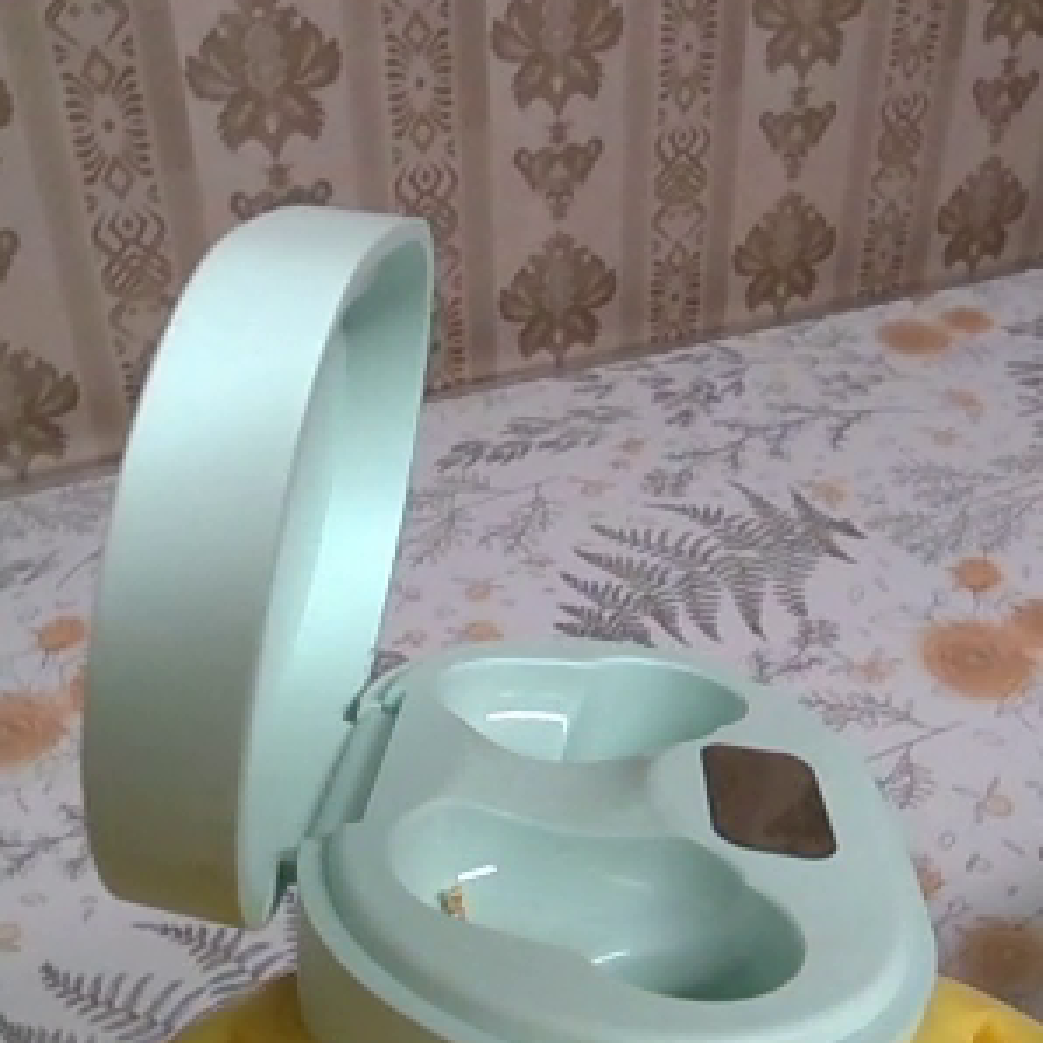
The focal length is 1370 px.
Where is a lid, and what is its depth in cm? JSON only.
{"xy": [274, 432], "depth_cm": 6.6}
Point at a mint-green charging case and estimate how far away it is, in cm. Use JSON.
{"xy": [617, 932], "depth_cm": 8.7}
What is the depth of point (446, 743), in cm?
9.9
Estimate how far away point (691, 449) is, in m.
0.654
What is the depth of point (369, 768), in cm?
9.4
